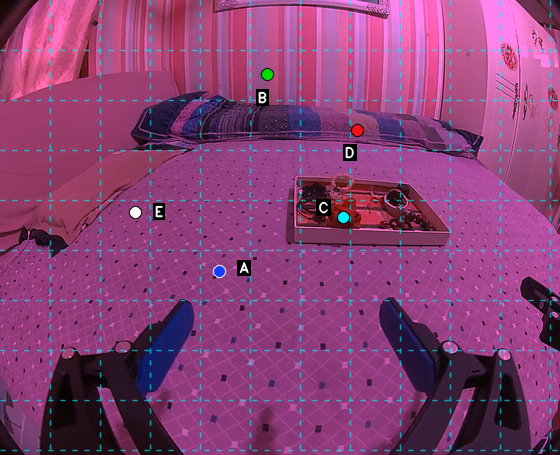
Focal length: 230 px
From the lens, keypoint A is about 348 millimeters away.
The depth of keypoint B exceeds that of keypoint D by 392 millimeters.
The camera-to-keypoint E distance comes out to 530 millimeters.
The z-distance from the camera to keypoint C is 383 millimeters.
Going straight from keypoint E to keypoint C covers 526 millimeters.
